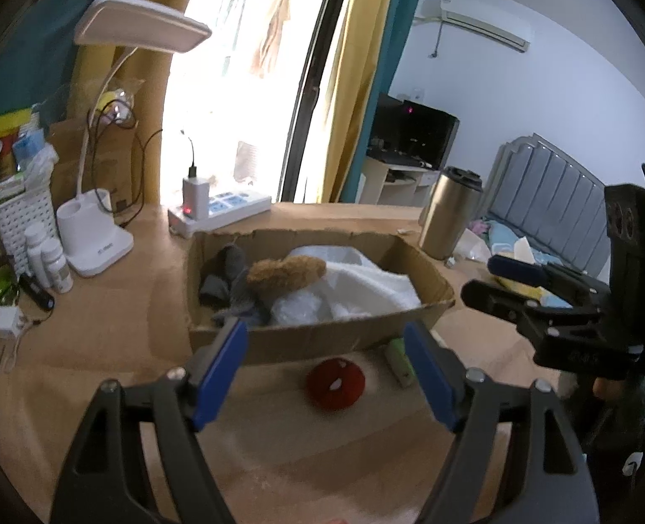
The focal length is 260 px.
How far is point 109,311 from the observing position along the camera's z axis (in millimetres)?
197

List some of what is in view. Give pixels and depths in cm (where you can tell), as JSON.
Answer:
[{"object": "cardboard box", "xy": [325, 343], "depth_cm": 20.8}, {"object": "crumpled clear bag", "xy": [300, 310]}, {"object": "red plush ball", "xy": [335, 384], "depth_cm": 18.4}, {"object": "white towel", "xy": [367, 288], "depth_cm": 23.8}, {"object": "brown plush", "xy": [284, 271], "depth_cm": 20.6}]

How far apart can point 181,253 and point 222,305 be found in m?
0.124

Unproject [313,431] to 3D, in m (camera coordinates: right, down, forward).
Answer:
(-0.007, 0.133, 0.169)

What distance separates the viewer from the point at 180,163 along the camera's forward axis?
5.174 feet

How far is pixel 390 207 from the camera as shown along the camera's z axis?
619 millimetres

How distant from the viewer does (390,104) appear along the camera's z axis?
4.714 feet

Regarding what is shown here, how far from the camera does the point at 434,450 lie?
0.163 metres

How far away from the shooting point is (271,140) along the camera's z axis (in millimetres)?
1556

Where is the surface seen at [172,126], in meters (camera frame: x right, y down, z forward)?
(-0.958, -0.858, 1.269)

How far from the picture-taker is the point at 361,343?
0.759 feet

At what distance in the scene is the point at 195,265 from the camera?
232 millimetres

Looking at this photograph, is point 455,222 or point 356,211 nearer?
point 455,222

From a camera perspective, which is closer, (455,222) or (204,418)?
(204,418)

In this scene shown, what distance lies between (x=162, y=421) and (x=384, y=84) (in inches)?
70.40

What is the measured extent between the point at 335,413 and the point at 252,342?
9.2cm

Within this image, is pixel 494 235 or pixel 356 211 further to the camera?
pixel 494 235

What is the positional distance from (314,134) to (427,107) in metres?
1.002
